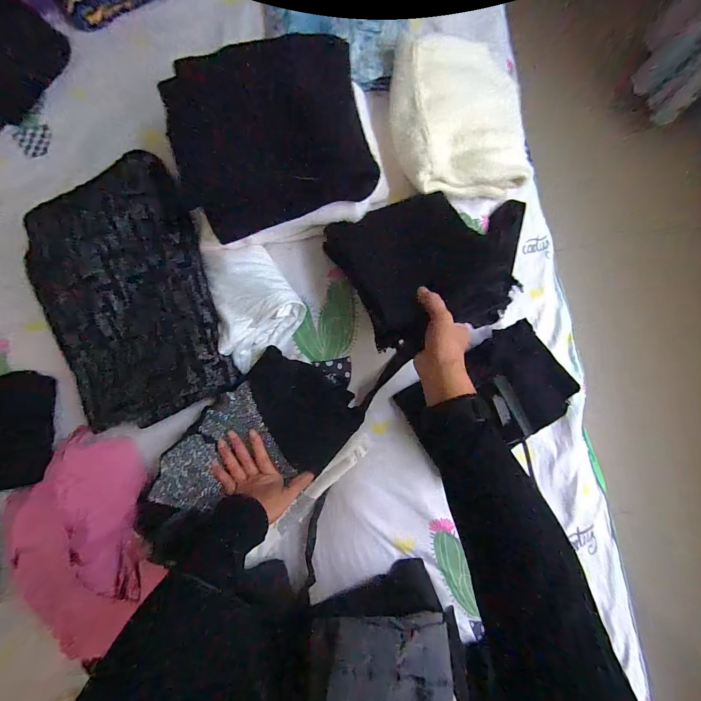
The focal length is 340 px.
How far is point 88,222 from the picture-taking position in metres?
0.53

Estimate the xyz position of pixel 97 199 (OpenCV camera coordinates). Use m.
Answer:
(-0.393, -0.234, 0.527)

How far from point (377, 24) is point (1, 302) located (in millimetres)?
911

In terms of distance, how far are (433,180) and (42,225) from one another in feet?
2.07

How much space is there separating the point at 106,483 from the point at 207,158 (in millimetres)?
497

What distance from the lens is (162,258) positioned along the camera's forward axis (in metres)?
0.54

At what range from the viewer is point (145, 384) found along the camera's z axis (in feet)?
1.73

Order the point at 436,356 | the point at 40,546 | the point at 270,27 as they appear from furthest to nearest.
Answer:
the point at 270,27, the point at 40,546, the point at 436,356

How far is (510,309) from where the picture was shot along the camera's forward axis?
56.9 cm

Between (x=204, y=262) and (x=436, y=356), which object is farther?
(x=204, y=262)

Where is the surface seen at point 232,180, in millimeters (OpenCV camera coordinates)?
(-170, -245, 489)

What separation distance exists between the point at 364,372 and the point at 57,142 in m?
0.73

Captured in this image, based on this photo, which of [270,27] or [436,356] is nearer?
[436,356]

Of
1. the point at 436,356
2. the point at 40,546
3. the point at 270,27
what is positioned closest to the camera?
the point at 436,356

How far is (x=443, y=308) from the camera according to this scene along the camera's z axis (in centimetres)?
41.6

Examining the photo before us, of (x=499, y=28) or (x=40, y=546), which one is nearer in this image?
(x=40, y=546)

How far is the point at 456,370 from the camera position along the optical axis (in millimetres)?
377

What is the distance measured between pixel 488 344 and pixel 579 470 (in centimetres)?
25.5

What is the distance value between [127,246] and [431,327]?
487mm

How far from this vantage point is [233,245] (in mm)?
567

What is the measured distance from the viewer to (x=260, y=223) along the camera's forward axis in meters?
0.51

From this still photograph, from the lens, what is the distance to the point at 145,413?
52.6cm

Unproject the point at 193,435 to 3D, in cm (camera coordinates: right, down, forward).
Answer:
(-24.5, 13.2, 53.1)
